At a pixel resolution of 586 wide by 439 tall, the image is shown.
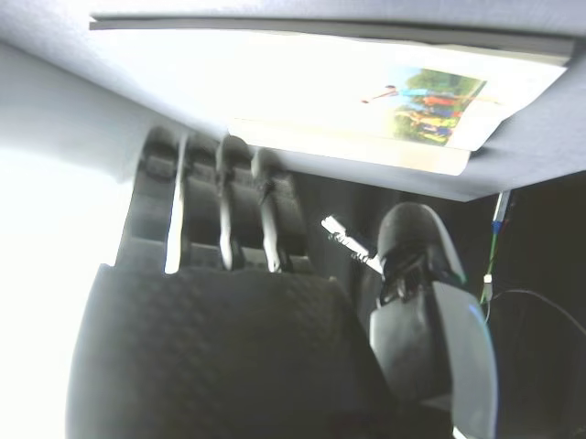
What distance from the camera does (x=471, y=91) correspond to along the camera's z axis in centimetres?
18.9
